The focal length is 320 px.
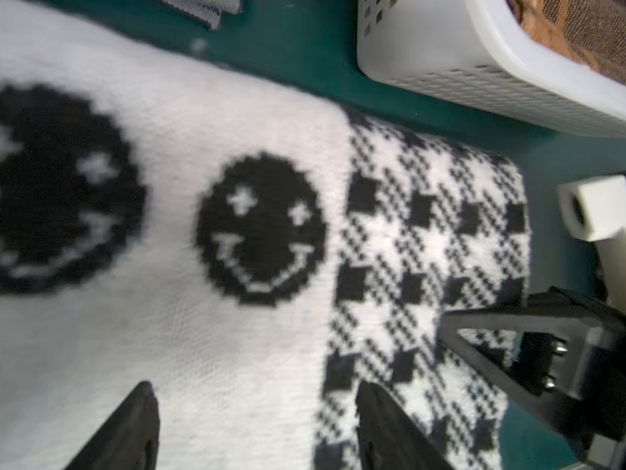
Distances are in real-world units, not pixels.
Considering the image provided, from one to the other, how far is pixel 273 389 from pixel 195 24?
0.582ft

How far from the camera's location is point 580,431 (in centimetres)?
20.4

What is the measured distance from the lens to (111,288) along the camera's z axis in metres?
0.118

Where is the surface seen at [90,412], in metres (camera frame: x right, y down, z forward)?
(-0.085, 0.063, 0.114)

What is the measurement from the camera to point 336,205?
161 mm

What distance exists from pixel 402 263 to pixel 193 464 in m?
0.135

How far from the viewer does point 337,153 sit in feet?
0.532

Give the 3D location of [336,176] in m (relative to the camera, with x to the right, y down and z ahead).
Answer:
(0.010, -0.027, 0.161)

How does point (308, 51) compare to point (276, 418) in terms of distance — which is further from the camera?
point (308, 51)

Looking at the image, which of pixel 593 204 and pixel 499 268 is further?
pixel 499 268

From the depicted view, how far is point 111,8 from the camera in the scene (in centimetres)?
13.9

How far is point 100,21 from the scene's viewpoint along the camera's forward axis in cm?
13.7

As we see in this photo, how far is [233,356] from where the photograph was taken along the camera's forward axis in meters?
0.141

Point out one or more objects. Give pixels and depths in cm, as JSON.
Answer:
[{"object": "scarf", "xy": [152, 87], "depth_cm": 12.5}]

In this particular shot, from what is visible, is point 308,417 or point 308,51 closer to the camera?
point 308,417

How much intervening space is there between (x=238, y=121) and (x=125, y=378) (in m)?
0.112

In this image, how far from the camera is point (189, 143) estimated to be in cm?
13.1

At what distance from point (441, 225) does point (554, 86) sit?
0.266 feet
